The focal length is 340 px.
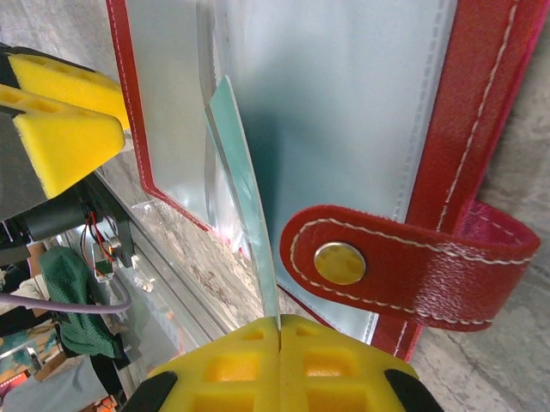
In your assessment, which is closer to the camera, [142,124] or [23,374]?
[142,124]

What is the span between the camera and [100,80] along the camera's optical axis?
0.594 feet

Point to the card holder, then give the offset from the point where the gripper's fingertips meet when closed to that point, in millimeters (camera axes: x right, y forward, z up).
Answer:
(481,129), offset (37, -32, 50)

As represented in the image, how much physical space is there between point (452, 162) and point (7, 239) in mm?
355

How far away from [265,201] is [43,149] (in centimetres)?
8.9

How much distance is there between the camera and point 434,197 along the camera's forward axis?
0.071m

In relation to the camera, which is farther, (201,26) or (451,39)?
(201,26)

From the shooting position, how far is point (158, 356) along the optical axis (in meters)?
0.428

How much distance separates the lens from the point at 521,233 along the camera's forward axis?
60 mm

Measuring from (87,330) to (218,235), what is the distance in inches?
22.48

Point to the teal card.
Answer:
(245, 197)

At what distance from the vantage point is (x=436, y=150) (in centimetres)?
6.7

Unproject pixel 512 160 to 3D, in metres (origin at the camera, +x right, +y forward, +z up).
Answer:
(0.044, 0.061, 0.008)

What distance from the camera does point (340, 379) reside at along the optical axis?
0.060m

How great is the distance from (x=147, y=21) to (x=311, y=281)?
0.126 meters

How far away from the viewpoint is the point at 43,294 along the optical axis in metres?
1.131

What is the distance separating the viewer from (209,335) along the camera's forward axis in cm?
23.6

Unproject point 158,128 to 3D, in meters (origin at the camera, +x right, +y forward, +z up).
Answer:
(-0.056, 0.160, 0.037)

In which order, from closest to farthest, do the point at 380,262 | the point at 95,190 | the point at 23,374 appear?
the point at 380,262, the point at 95,190, the point at 23,374
